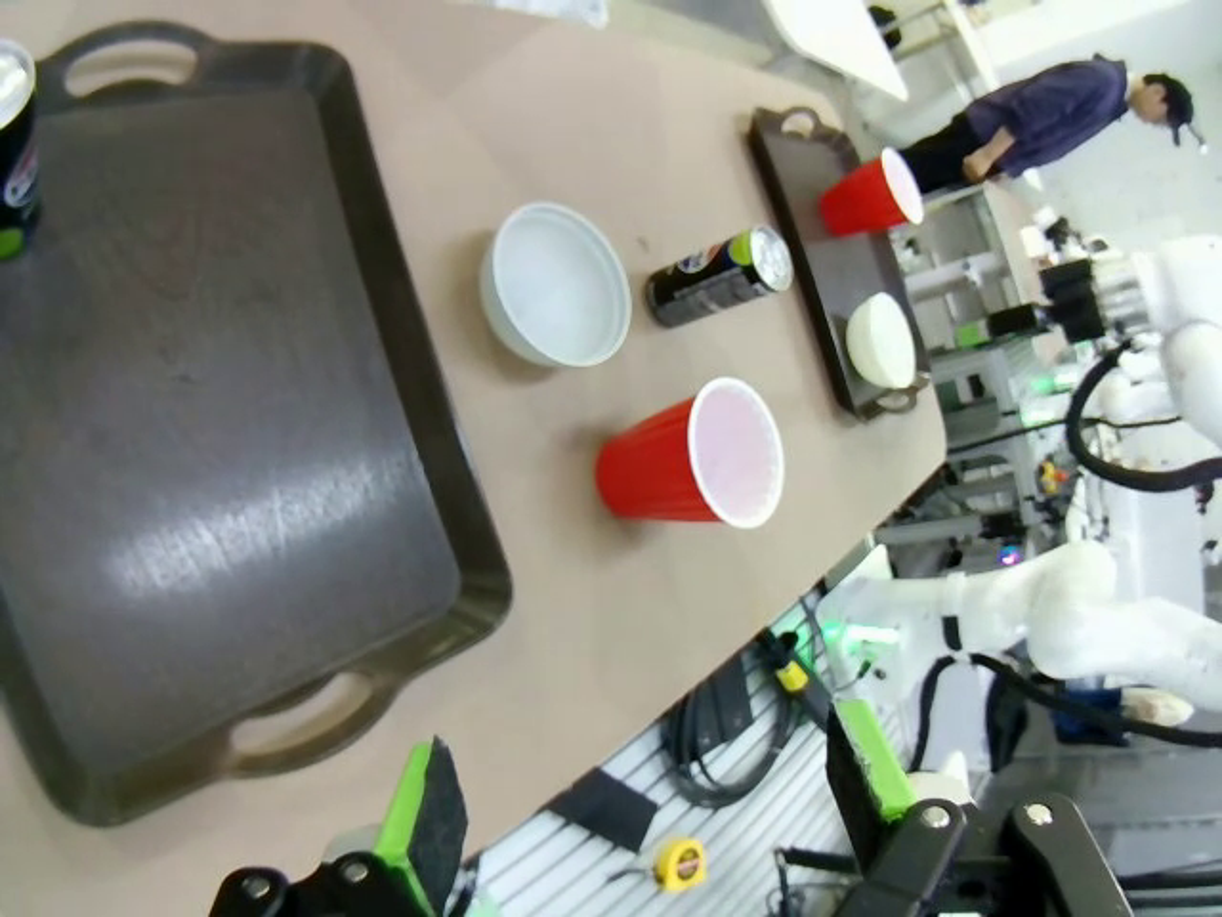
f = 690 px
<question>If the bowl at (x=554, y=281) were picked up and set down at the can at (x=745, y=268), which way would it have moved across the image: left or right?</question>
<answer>right</answer>
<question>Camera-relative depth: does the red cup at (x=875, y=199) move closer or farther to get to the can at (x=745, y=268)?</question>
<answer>closer</answer>
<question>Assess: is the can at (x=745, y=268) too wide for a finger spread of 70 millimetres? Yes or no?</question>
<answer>no</answer>
